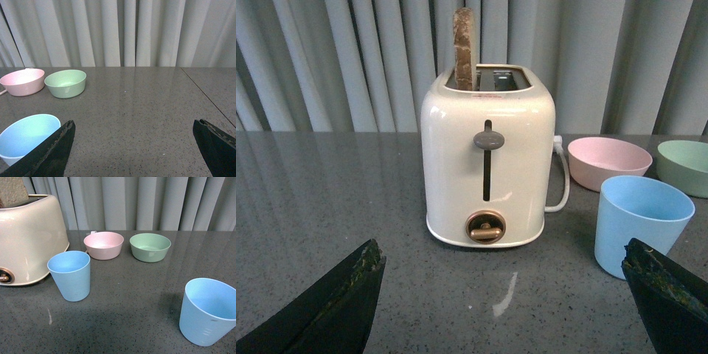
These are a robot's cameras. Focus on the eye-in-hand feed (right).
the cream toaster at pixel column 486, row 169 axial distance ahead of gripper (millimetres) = 151
